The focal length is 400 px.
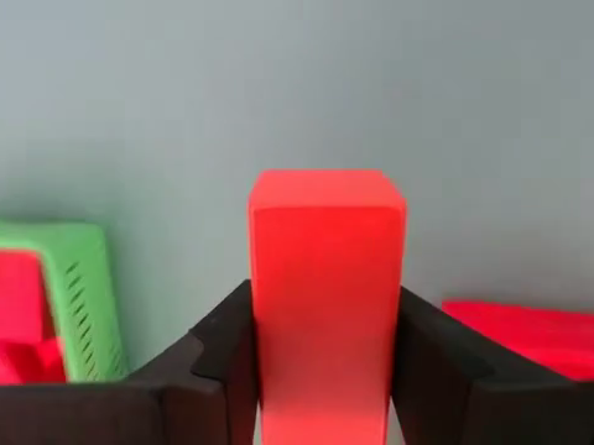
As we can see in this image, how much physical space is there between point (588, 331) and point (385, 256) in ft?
0.464

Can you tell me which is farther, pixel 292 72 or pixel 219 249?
pixel 219 249

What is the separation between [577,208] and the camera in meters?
0.180

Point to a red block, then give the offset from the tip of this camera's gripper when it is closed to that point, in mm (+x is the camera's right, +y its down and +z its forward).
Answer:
[326, 291], offset (-2, -7, -31)

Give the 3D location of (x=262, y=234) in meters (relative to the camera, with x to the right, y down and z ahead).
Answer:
(-0.006, 0.002, 0.075)

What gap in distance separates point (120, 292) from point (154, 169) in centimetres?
7.5

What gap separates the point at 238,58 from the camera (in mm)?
175

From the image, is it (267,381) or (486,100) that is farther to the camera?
(486,100)

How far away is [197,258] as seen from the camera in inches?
8.20

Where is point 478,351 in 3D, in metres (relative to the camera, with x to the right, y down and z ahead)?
(0.029, 0.021, 0.065)

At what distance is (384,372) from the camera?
0.279 feet

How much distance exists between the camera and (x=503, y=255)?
19.1 centimetres

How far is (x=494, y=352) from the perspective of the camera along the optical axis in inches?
2.57

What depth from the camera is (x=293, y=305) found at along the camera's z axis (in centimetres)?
8.0

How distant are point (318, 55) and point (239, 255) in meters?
0.102

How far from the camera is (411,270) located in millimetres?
198

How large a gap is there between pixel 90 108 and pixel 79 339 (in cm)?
10.8
